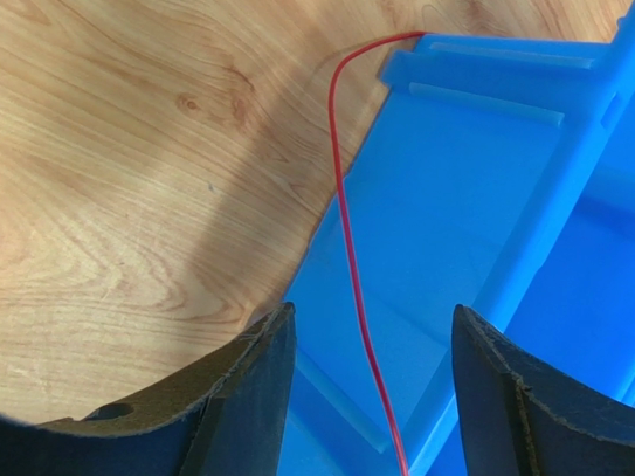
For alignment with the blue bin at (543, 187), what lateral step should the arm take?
right by 5.2 cm
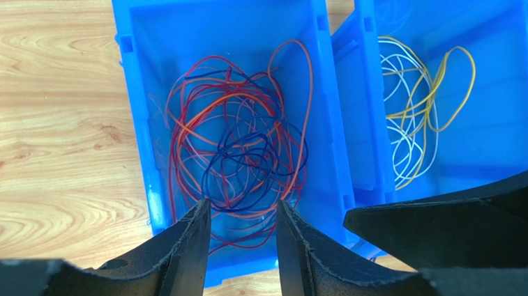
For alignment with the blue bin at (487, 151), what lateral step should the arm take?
right by 23.6 cm
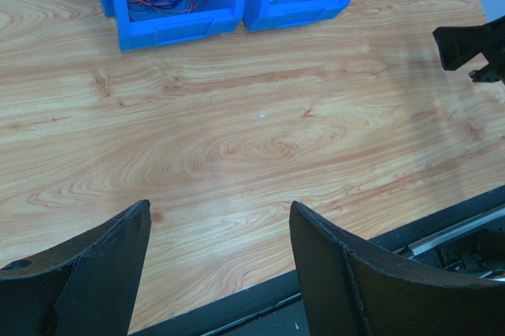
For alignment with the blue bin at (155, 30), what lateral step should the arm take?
left by 7.5 cm
